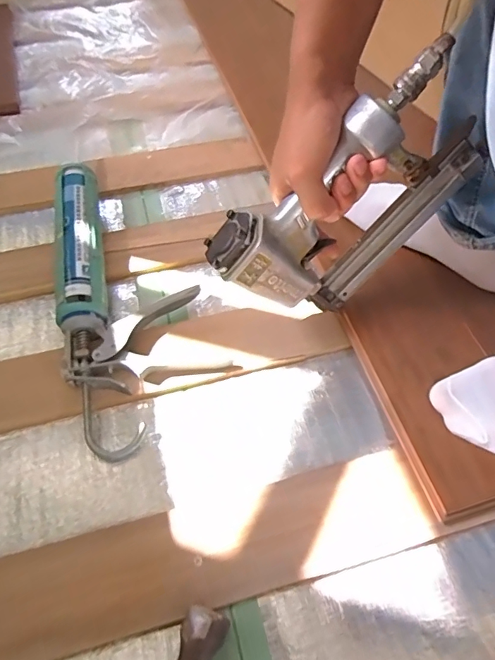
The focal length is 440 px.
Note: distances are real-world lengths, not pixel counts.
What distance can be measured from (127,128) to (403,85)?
51.2cm

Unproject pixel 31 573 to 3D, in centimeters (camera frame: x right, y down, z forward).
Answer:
(-18.0, 20.3, 36.9)

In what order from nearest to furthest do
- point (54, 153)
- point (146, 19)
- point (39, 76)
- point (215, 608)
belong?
1. point (215, 608)
2. point (54, 153)
3. point (39, 76)
4. point (146, 19)

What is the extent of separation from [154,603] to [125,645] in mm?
35

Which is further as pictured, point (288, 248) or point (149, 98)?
point (149, 98)

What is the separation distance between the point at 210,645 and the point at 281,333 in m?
0.298

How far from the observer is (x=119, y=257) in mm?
566

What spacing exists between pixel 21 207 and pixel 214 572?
0.535 m

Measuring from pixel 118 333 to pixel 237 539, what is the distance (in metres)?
0.237

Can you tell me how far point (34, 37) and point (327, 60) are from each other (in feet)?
2.790

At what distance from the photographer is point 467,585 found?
36.6 centimetres

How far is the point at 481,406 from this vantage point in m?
0.409

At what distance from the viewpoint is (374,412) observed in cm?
44.9

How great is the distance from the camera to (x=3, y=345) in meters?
0.497

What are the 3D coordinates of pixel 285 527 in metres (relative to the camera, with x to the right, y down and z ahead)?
(0.033, 0.174, 0.390)

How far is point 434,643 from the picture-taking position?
342 mm

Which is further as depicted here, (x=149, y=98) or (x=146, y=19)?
(x=146, y=19)

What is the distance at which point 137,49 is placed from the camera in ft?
2.884

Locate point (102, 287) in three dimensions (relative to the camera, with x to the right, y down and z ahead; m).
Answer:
(-0.165, -0.049, 0.503)

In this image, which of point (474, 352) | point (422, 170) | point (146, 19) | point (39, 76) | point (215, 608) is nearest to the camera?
point (215, 608)

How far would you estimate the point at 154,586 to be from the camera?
1.190 feet

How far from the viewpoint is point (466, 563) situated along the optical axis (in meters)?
0.376

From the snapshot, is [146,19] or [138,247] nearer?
[138,247]
